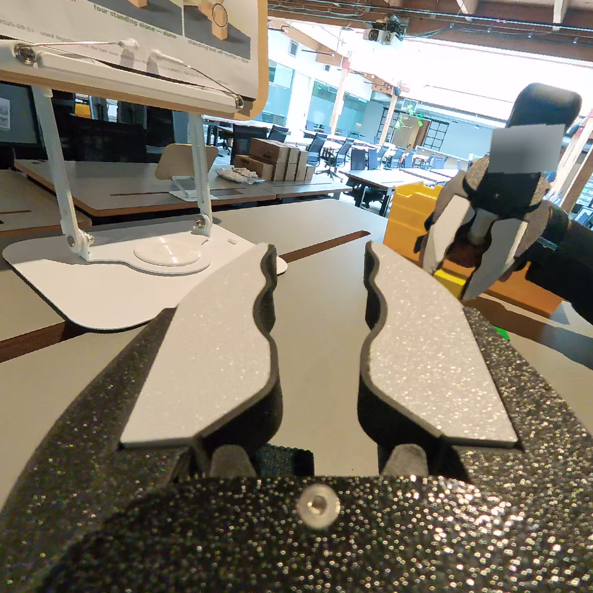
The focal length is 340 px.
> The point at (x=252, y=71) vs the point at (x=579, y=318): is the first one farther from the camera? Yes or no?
No.
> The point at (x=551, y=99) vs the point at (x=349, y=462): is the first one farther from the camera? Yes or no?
Yes.
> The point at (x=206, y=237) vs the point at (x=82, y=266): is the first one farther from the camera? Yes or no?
Yes.
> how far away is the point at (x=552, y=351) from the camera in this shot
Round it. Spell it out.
Thirty-seven centimetres.
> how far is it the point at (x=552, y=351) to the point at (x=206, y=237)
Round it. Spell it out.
Forty-two centimetres.
